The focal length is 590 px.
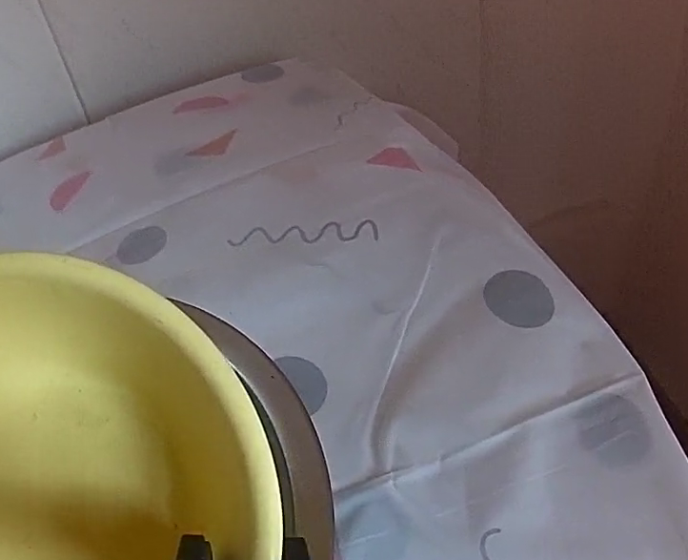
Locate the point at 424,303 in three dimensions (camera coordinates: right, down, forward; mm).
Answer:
(32, 9, 228)

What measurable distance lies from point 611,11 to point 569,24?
70mm

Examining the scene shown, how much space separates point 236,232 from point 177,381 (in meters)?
0.16

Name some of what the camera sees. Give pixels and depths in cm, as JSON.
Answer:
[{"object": "yellow bowl", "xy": [45, 456], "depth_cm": 12.4}, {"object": "steel bowl", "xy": [302, 456], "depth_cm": 13.6}, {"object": "white patterned cloth", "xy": [445, 322], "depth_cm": 22.1}]

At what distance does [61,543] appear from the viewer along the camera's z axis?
119 mm

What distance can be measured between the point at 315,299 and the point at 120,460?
0.395 ft

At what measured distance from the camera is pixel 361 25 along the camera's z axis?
477 mm

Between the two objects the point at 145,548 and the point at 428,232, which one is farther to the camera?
the point at 428,232

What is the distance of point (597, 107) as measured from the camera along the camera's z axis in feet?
2.15

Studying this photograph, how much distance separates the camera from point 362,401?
7.91 inches

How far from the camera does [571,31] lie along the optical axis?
56.7 centimetres

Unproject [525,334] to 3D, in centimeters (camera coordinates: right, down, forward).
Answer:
(7.0, 1.9, 21.4)

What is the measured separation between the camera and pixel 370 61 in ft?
1.65

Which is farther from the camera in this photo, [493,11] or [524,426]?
[493,11]

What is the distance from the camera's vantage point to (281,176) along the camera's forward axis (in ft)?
0.96

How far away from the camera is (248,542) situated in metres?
0.10

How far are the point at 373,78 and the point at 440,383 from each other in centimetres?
38.4

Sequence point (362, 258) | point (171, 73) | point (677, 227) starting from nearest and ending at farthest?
1. point (362, 258)
2. point (171, 73)
3. point (677, 227)
